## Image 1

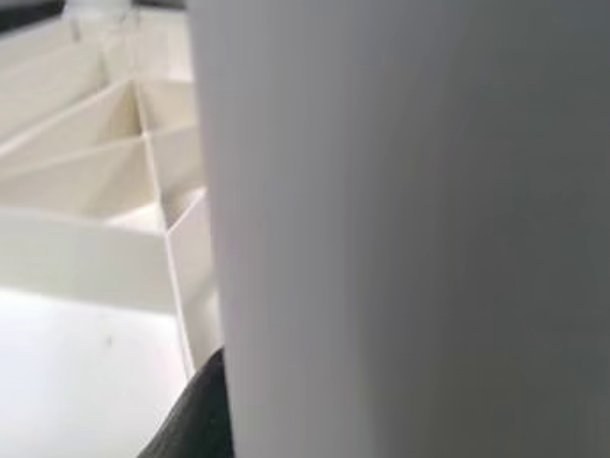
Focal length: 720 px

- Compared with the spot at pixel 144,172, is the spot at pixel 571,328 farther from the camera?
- No.
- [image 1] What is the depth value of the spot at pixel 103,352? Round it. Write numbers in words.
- Ten inches.
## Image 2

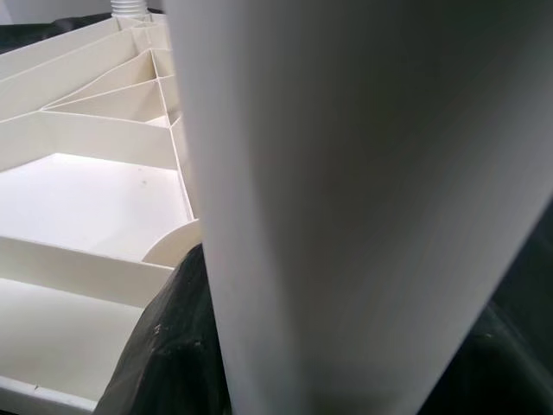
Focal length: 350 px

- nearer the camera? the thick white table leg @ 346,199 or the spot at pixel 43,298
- The thick white table leg @ 346,199.
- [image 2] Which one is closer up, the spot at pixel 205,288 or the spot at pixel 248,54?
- The spot at pixel 248,54.
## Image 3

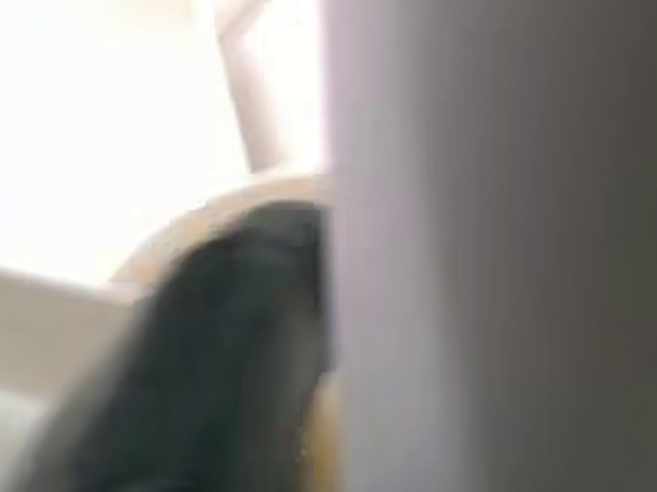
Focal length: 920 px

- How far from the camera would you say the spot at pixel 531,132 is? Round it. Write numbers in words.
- Two inches.
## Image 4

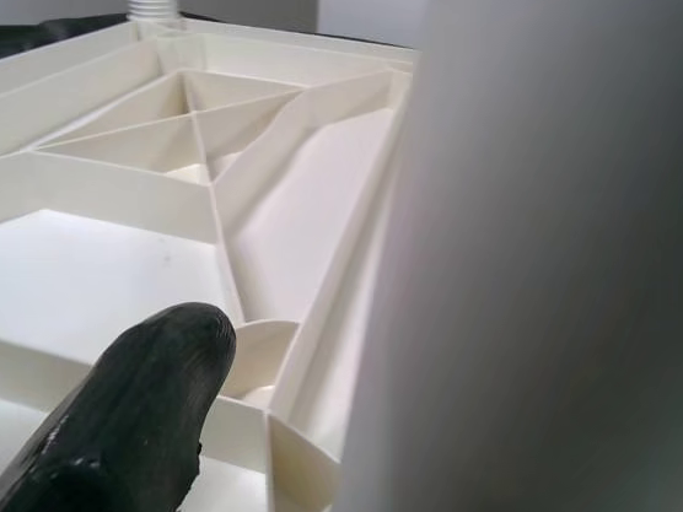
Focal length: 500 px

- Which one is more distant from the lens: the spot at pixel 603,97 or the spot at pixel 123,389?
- The spot at pixel 603,97.
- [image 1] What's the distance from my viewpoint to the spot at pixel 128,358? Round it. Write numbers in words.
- Ten inches.
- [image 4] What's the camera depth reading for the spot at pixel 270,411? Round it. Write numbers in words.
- Four inches.
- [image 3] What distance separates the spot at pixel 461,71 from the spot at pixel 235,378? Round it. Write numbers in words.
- One inch.
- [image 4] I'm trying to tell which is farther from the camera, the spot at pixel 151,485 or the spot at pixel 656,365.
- The spot at pixel 656,365.
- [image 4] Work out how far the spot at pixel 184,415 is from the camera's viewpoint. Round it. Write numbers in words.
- Three inches.
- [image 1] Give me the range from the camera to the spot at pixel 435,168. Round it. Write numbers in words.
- Two inches.
